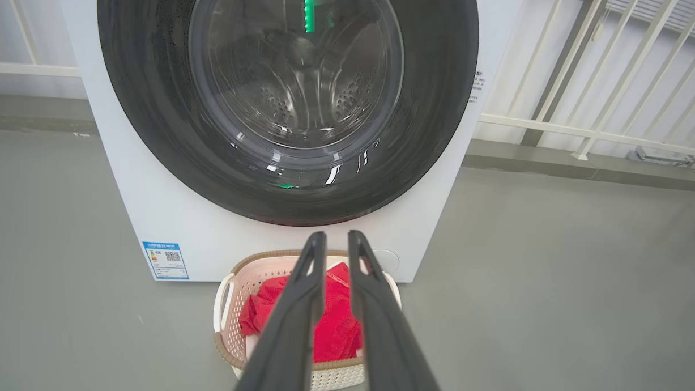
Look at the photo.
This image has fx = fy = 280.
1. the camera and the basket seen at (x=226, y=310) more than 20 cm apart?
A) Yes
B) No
A
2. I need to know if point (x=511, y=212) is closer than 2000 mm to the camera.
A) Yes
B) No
A
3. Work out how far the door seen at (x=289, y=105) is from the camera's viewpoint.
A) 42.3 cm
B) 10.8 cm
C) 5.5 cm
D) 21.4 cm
A
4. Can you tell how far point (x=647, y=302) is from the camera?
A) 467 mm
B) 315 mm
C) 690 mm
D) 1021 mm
C
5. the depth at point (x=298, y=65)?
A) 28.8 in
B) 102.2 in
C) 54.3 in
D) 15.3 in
D
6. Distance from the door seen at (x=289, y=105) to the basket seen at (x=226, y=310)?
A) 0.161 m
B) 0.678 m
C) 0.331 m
C
